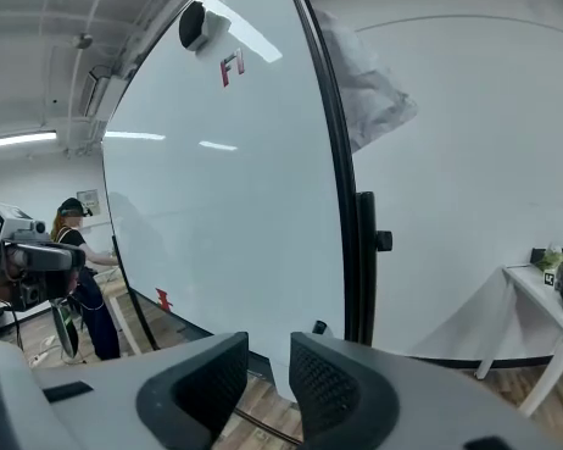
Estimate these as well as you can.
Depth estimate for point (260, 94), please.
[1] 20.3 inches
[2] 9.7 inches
[2] 9.7 inches
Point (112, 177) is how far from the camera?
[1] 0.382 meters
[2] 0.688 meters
[2] 0.688 meters
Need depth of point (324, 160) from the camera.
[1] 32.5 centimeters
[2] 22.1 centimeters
[2] 22.1 centimeters
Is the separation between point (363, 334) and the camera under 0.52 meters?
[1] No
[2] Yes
[2] Yes
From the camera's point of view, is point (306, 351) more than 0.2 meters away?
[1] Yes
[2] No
[2] No
